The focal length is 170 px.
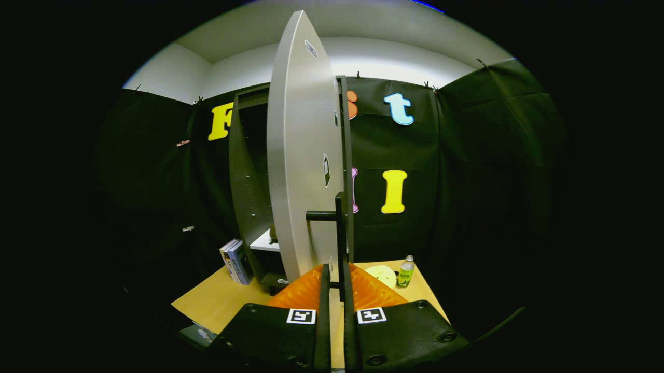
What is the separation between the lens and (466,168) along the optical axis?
74.2 centimetres

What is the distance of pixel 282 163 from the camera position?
0.110 m

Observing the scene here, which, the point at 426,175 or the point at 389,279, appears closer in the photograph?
the point at 389,279

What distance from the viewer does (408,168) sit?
0.907 metres

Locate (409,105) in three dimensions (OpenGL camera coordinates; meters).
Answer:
(0.441, 0.608, -0.832)

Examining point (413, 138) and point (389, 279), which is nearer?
point (389, 279)

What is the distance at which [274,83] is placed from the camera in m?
0.099

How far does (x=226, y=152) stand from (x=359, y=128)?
2.595ft

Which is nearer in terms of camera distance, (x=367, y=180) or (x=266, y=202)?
(x=266, y=202)

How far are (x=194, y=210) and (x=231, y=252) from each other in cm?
58.5

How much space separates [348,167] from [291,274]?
354 millimetres

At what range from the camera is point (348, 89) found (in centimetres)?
80.2

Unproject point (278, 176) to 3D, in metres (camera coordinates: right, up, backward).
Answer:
(-0.039, 0.013, -0.111)

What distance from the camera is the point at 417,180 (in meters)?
0.919

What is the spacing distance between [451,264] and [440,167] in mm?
726

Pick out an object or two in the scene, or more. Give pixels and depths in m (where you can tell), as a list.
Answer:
- white shelf [264, 242]: 0.531 m
- dark cabinet [249, 171]: 0.544 m
- green bottle [405, 272]: 0.562 m
- wooden table [218, 303]
- grey shoe cabinet door [303, 155]

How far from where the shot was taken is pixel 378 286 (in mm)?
95

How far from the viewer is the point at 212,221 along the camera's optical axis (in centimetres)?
89.8
